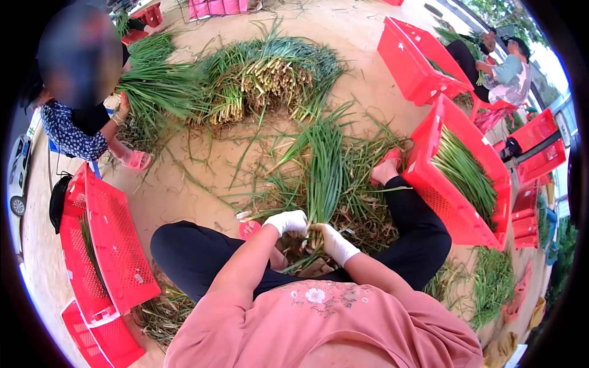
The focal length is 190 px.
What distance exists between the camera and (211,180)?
720 mm

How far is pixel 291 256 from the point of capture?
0.656 metres

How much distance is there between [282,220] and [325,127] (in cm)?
49.5

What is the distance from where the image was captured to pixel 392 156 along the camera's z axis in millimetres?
721

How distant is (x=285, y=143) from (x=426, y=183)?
0.570 metres

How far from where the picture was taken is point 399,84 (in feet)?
3.014

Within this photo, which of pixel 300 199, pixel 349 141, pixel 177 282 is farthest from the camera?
pixel 349 141

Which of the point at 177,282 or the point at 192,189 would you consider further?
the point at 192,189

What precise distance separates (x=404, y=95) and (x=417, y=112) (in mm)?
124

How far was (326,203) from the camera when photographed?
0.604 meters

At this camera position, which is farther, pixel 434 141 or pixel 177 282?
pixel 434 141

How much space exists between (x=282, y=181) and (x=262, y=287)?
0.431 meters

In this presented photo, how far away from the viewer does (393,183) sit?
60.4cm

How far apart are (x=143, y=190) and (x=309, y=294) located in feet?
2.870

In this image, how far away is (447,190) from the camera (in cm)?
45.6

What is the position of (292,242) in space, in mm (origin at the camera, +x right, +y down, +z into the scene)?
(-11, 212, 648)

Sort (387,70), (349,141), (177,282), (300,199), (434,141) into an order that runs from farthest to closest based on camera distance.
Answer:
(387,70) > (349,141) > (300,199) > (434,141) > (177,282)

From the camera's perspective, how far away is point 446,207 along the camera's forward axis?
0.540m

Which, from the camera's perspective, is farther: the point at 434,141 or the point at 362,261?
the point at 434,141

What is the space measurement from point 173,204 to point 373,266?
78.5 cm

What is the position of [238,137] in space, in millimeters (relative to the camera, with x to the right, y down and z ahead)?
(-248, -194, 776)

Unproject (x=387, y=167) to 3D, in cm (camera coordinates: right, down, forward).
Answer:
(37.2, -6.2, 69.8)

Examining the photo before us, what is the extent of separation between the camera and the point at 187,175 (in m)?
0.711
